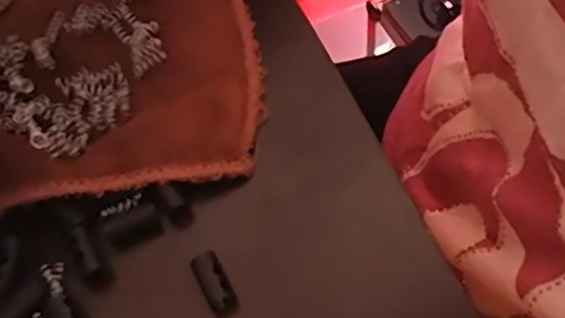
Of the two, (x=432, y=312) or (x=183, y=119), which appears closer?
(x=183, y=119)

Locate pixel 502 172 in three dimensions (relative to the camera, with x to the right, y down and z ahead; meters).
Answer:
(0.095, 0.006, 0.279)

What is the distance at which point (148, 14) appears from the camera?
11.21 inches

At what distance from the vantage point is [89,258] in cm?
22.7

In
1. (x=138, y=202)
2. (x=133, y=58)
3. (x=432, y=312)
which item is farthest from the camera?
(x=432, y=312)

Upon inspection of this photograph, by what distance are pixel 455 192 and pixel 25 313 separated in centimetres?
19.3

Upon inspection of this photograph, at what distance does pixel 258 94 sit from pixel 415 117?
0.509 ft

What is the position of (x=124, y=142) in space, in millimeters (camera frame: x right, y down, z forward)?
(-57, -6, 250)

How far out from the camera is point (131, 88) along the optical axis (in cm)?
26.7

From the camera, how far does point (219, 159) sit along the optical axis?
0.243m

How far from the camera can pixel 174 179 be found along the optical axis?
0.783 feet

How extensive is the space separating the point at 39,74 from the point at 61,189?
62mm

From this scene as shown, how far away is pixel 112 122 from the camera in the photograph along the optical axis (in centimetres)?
25.9

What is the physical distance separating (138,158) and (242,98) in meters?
0.046

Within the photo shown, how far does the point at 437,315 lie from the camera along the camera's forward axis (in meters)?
0.395

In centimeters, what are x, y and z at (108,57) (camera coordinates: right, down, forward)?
(-6.8, -4.0, 27.3)

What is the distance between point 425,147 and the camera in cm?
35.7

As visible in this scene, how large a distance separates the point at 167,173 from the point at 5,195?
0.057 meters

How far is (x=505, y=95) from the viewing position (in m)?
0.260

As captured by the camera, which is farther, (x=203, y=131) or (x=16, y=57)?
(x=16, y=57)

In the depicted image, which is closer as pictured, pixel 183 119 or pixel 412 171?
pixel 183 119

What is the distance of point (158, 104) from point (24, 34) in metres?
0.065

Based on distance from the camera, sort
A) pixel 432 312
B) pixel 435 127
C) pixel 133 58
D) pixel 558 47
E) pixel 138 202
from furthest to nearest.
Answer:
pixel 432 312 → pixel 435 127 → pixel 133 58 → pixel 138 202 → pixel 558 47
